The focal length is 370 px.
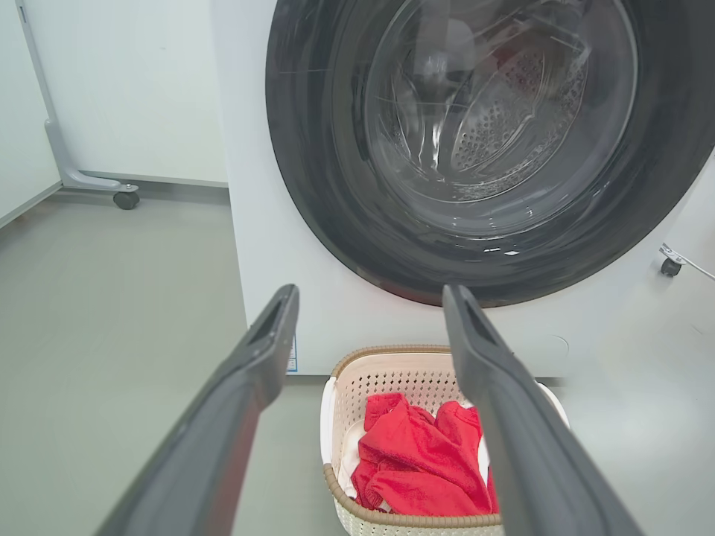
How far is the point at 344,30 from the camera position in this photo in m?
0.338

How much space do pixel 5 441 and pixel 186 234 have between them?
2.146ft

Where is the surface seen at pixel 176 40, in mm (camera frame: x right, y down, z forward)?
(-472, -593, 968)

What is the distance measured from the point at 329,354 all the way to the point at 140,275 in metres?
0.565

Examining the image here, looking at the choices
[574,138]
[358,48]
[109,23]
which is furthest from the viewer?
[109,23]

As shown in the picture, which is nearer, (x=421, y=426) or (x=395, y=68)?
(x=395, y=68)

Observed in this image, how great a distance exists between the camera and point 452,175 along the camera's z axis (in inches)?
18.65

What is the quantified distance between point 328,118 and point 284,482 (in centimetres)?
48.6

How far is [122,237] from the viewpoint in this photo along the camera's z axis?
3.349ft

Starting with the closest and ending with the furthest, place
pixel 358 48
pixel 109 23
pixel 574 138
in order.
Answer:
pixel 358 48
pixel 574 138
pixel 109 23

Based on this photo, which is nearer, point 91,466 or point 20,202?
point 91,466

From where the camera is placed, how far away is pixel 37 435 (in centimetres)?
52.9

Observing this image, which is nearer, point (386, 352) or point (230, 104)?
point (230, 104)

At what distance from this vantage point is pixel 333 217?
0.443m

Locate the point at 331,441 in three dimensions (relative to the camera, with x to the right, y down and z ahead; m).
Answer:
(-0.031, 0.204, 0.418)

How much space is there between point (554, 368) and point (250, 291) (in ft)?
1.768

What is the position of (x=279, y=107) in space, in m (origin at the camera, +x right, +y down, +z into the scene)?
(-0.079, -0.163, 0.379)

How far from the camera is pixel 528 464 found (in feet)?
0.193

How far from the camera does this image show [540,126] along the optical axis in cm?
44.9

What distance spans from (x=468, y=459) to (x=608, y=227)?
34.1 cm

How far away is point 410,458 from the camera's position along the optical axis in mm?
444

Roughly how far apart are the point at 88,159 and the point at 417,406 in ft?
4.098

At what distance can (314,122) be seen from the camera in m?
0.387
